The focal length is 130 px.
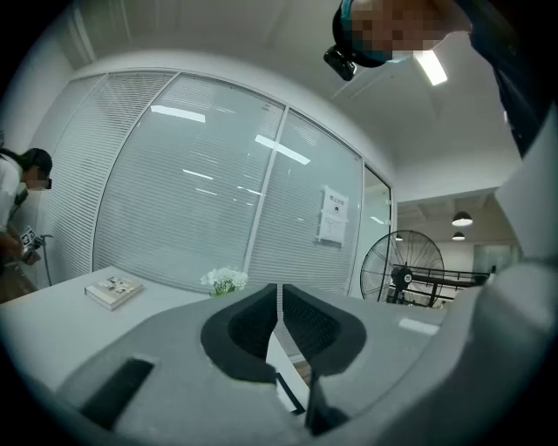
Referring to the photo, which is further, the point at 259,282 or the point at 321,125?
the point at 321,125

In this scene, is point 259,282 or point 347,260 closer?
point 259,282

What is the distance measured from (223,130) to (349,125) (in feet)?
5.09

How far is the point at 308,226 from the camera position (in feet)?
3.34

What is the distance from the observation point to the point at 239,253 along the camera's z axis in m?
0.80

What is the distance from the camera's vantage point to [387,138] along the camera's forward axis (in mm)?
1853

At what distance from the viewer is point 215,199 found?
2.489 feet

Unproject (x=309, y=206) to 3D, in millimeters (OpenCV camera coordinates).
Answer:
(244, -120, 1032)

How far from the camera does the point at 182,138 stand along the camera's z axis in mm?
670

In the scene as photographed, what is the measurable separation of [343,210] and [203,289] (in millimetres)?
1287

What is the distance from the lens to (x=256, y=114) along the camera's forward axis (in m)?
0.89

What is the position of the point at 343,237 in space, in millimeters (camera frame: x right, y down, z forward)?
(610, 156, 1167)

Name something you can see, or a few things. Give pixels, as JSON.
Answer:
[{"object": "ceiling light", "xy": [432, 69]}, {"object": "glass wall", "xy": [187, 179]}]

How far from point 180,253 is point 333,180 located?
4.378 ft

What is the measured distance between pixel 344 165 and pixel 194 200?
1.40m

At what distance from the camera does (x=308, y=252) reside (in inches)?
39.60

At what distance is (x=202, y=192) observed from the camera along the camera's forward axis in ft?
2.39

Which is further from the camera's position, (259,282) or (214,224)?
(259,282)
